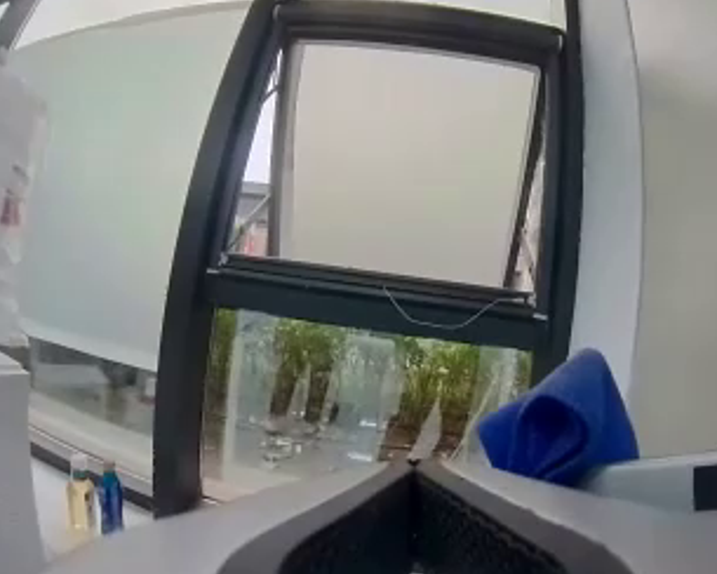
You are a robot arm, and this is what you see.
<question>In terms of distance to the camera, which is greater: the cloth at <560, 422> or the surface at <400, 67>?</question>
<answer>The surface at <400, 67>, by depth.</answer>
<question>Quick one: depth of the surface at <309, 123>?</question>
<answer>107.9 centimetres.</answer>
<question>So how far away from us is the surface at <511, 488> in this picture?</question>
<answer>Estimated at 8.2 centimetres.</answer>
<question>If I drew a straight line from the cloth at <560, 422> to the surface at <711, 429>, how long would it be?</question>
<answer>Somewhere around 35.5 centimetres.</answer>
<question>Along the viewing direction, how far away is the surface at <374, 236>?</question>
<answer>Maybe 105.1 centimetres.</answer>
